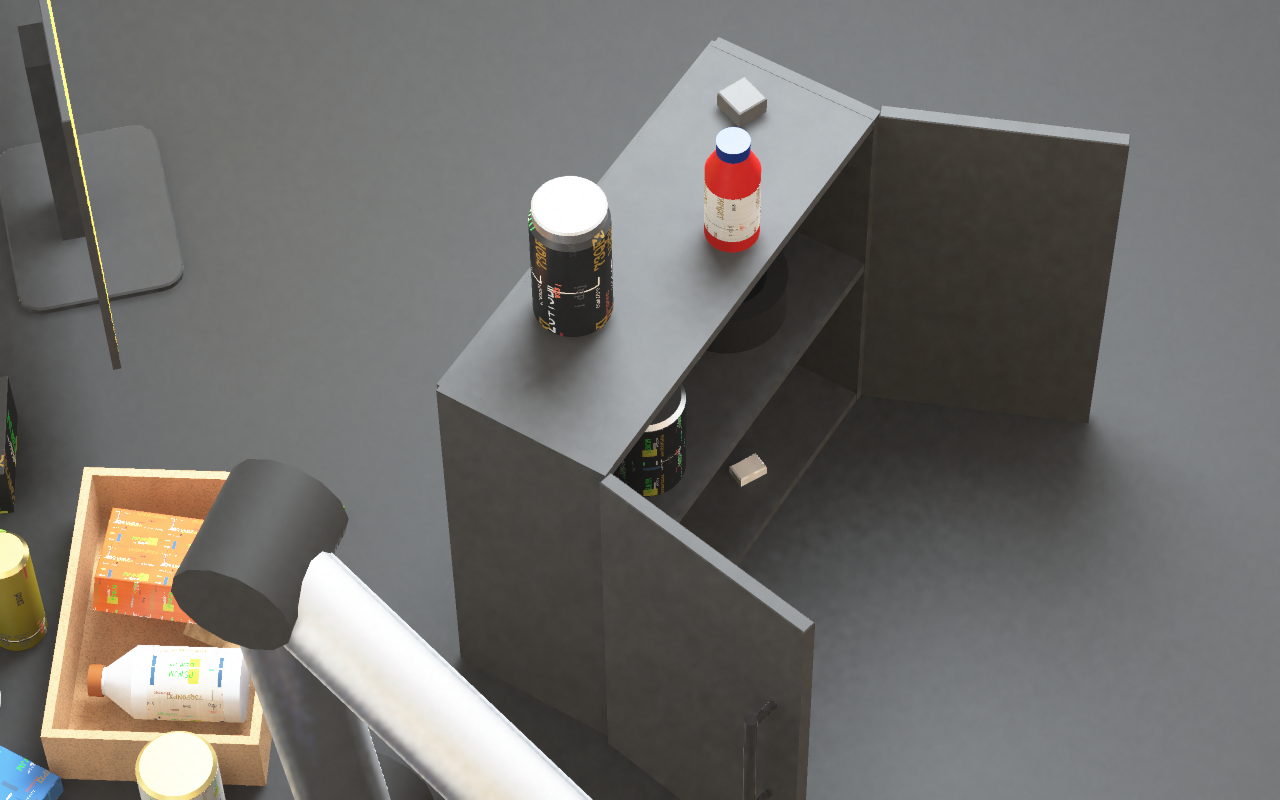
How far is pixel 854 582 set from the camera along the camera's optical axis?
143.02 inches

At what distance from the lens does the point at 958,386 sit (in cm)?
372.1

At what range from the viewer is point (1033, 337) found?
11.933 feet

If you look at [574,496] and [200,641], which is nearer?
[574,496]

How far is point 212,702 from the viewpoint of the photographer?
3498 millimetres

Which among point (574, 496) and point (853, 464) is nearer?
point (574, 496)

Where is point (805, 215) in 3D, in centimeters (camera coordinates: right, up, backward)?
(14.7, 16.4, -335.3)

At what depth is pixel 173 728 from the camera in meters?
3.54

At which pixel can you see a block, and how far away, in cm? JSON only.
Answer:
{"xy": [748, 469], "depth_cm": 368.1}

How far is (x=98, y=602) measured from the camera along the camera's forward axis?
3.53m

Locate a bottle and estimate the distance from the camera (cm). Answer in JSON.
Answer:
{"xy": [176, 683], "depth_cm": 349.6}

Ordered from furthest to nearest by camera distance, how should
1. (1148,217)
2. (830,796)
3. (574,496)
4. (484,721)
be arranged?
1. (1148,217)
2. (830,796)
3. (574,496)
4. (484,721)

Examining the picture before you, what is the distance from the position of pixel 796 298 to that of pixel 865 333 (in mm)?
144

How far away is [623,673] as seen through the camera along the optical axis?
3399mm

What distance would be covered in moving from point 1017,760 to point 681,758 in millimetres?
325

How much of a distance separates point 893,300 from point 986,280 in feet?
0.33

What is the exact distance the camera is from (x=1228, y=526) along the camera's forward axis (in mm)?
3666

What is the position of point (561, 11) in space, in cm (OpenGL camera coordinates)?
(-8.4, 41.7, -406.2)

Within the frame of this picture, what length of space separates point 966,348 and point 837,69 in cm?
46.8
